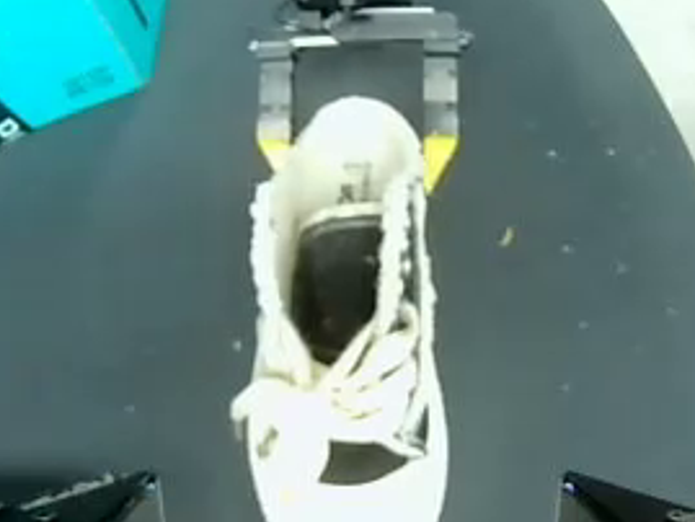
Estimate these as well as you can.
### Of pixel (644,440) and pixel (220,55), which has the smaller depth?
Pixel (644,440).

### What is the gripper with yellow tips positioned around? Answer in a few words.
The heel of the shoe

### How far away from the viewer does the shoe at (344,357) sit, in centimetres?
About 21.7 cm.

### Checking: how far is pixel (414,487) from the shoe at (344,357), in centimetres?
About 6.7 cm.

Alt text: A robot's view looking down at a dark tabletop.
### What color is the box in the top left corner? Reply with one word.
Turquoise

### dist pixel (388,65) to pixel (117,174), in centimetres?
About 22.5 cm.

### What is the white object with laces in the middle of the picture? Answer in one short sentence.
It is a shoe.

